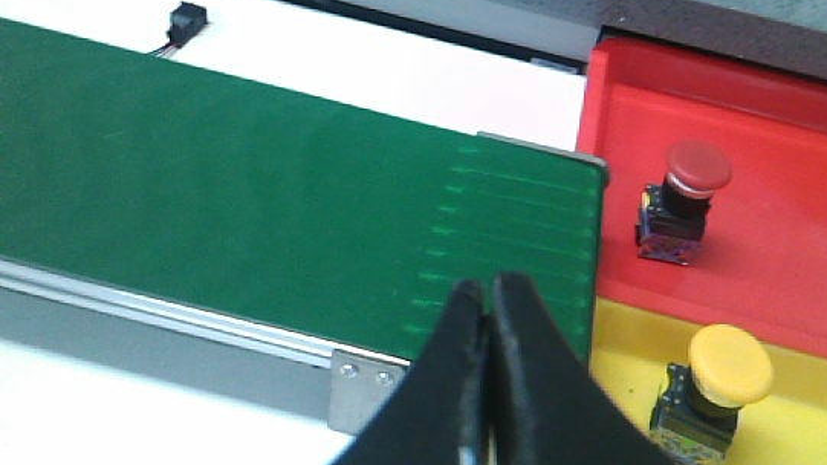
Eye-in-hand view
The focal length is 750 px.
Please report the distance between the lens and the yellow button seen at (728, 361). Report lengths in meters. The camera is 0.339 meters from the yellow button seen at (728, 361).
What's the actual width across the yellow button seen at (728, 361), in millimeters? Around 36 millimeters, I'd say.
